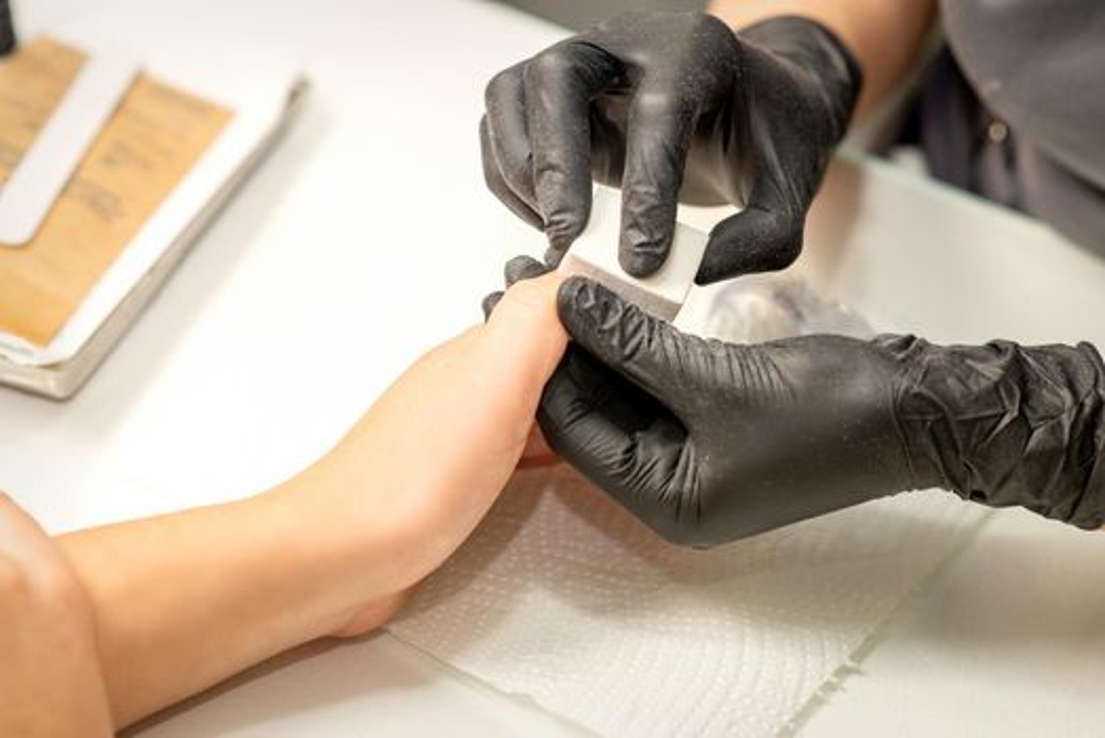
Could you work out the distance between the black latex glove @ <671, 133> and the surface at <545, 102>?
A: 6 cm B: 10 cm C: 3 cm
A: 6 cm
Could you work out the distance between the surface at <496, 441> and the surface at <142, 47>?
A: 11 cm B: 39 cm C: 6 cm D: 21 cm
B: 39 cm
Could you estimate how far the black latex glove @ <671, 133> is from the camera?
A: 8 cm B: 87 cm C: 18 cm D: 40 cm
B: 87 cm
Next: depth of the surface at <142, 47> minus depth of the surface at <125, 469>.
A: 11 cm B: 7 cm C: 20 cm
C: 20 cm
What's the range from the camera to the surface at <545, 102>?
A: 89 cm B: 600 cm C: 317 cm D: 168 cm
A: 89 cm
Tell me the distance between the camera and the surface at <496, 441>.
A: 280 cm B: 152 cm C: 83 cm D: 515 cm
C: 83 cm
